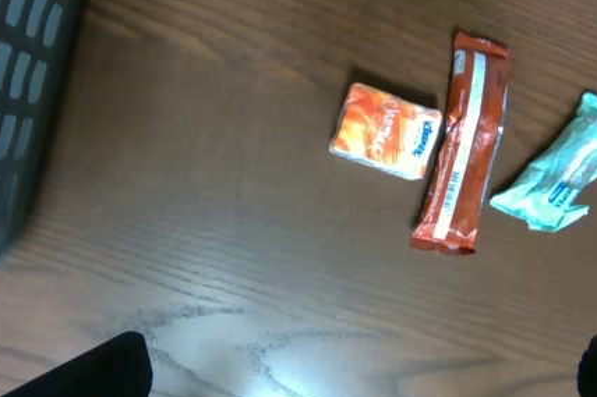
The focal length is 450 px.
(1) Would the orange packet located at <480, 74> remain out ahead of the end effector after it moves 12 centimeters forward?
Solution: Yep.
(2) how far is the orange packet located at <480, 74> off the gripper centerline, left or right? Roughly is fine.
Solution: 4 inches right.
